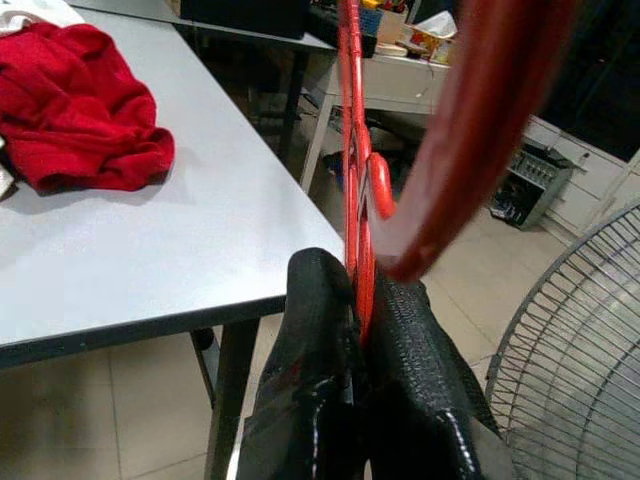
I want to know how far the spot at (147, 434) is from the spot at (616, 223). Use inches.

36.4 in

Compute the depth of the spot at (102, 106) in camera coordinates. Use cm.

31.1 cm

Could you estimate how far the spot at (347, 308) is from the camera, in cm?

6.8 cm

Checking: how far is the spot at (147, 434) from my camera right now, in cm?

86.0 cm

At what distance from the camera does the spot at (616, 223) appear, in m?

0.291 m

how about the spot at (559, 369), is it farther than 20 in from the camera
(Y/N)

N

